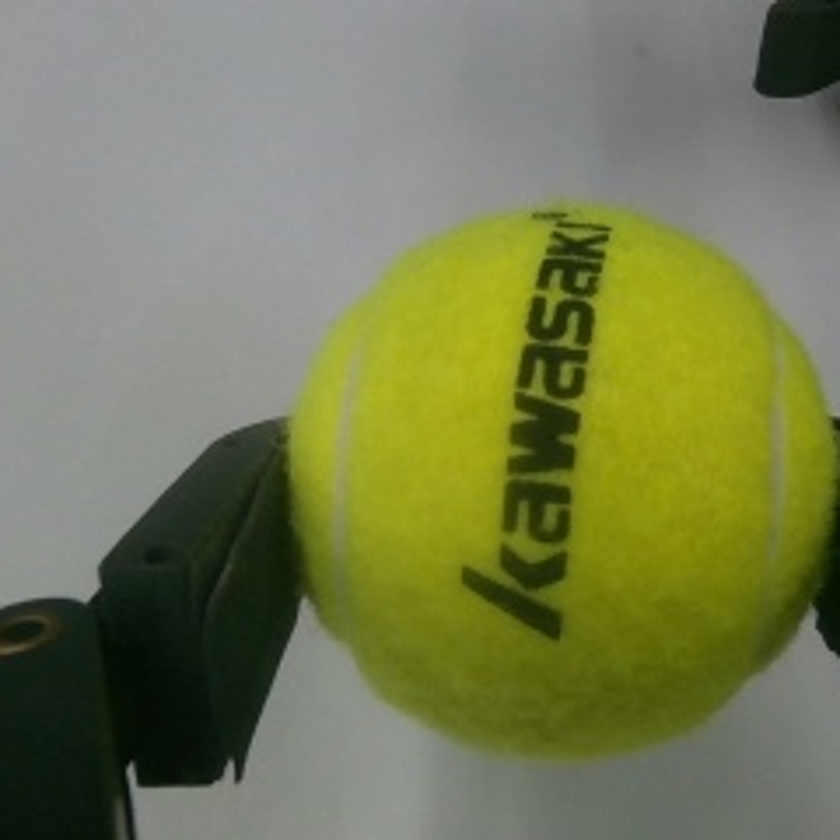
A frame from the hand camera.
In the real world, how wide is the tennis ball at <561, 446>? Roughly is fine. Don't use digits.
fifty millimetres

